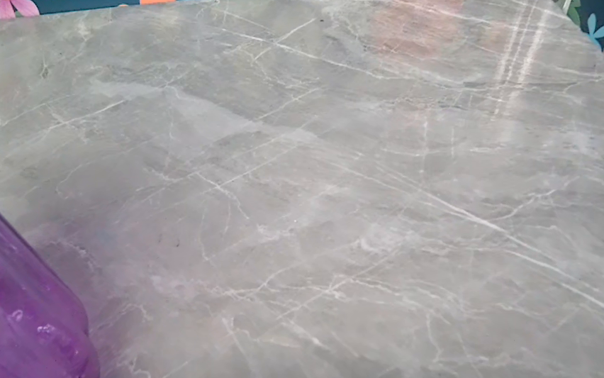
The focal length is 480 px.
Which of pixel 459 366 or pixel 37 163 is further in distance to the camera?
pixel 37 163

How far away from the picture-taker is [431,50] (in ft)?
1.18

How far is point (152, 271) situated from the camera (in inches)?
8.67

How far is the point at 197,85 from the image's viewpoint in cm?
32.6

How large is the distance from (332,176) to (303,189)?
0.061 feet

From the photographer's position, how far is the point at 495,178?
0.895 feet

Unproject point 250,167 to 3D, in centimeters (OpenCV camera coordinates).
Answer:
(-3.1, -1.1, 27.3)

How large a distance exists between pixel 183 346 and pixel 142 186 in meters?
0.10

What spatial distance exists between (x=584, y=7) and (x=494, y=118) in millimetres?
193

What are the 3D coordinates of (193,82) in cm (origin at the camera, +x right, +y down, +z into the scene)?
(-7.7, -6.8, 32.9)

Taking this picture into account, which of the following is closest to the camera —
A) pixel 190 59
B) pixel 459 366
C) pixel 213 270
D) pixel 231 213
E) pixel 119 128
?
pixel 459 366

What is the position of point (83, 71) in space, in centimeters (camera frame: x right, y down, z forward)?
(-16.2, -8.1, 33.8)

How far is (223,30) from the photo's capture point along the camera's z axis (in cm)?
37.7

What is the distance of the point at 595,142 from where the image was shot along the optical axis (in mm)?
297

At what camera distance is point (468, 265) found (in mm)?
233

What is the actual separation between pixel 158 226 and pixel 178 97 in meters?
0.11

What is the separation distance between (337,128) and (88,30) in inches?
9.05

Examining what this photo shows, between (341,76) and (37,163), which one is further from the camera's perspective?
(341,76)

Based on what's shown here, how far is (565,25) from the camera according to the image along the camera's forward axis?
1.265 ft

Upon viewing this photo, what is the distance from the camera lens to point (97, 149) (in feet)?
0.92

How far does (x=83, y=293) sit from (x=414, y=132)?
20.3cm

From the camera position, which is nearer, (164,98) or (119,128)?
(119,128)

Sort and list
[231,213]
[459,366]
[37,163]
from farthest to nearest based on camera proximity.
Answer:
[37,163] → [231,213] → [459,366]
